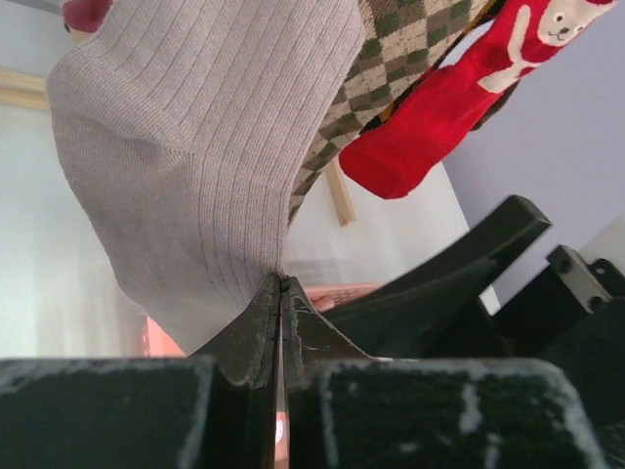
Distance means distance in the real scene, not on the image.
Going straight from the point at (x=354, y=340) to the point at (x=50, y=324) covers 31.7cm.
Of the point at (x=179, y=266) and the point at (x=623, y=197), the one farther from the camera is the point at (x=623, y=197).
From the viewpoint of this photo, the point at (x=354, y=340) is 20.1cm away.
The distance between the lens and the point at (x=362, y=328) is 19.7cm.
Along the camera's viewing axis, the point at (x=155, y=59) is 13.3cm out.
